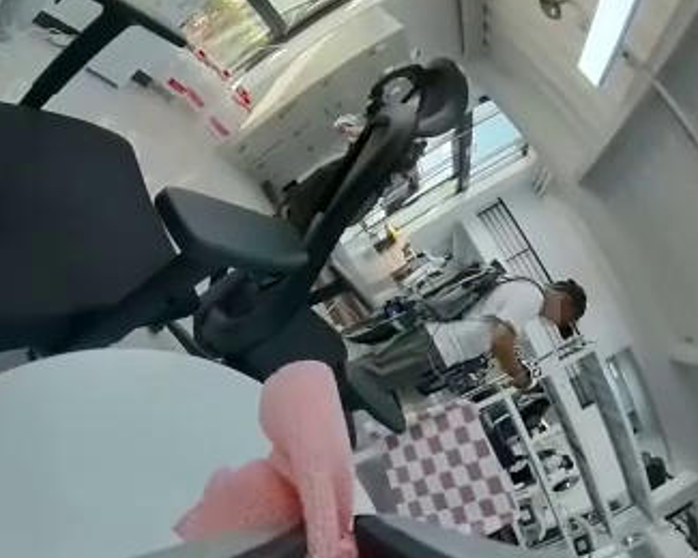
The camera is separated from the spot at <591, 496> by 2.2 m.
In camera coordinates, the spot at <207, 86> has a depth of 2.4 m.
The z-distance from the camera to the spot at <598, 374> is 2.3 m.
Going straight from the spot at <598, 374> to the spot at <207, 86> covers 3.9 m.
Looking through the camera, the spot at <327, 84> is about 2.8 m away.
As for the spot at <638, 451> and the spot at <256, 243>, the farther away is the spot at <638, 451>.
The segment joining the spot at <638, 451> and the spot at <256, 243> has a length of 3.4 m.
